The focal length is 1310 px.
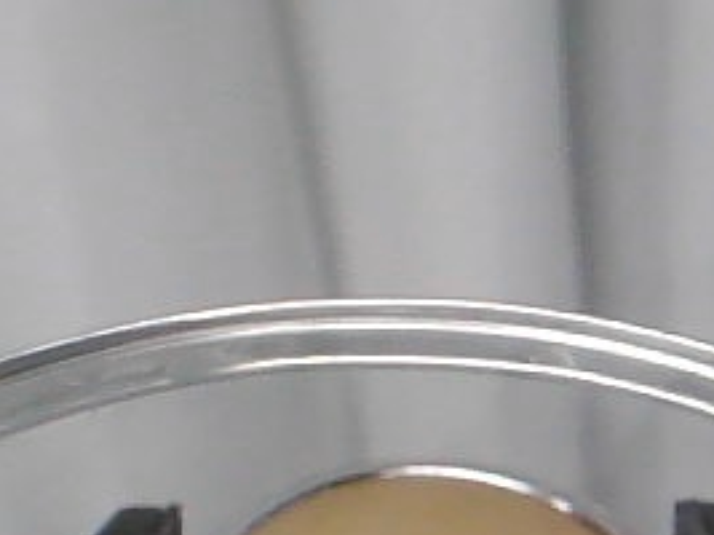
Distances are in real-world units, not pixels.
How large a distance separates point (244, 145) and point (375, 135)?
0.059 meters

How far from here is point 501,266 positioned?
52.6 cm

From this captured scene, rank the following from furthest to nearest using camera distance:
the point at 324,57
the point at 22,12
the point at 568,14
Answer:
the point at 568,14 > the point at 324,57 > the point at 22,12

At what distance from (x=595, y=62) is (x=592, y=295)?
4.25 inches

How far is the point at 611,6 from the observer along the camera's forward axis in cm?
53.5

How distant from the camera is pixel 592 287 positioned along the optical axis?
0.592 meters

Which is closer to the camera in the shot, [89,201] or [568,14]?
[89,201]

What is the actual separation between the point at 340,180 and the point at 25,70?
0.429ft

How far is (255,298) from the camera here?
484 millimetres

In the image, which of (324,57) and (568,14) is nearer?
(324,57)

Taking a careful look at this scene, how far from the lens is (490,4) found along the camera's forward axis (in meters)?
0.481

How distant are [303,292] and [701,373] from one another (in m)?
0.290

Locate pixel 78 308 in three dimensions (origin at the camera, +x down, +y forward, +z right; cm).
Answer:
(1.4, 45.9, -9.5)

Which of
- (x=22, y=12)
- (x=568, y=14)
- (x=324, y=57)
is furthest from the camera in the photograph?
(x=568, y=14)

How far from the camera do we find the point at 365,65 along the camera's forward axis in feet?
1.595

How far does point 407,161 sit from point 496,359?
27.5 centimetres

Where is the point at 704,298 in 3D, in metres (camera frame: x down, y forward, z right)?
(0.014, 0.575, 0.154)

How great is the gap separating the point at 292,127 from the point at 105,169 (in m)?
0.074

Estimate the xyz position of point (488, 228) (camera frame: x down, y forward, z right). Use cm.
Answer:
(-1.5, 51.7, 5.2)

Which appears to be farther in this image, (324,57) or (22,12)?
(324,57)

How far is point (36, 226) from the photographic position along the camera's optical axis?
0.445 m

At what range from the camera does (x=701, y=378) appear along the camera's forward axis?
8.85 inches

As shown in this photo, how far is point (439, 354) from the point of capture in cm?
23.5
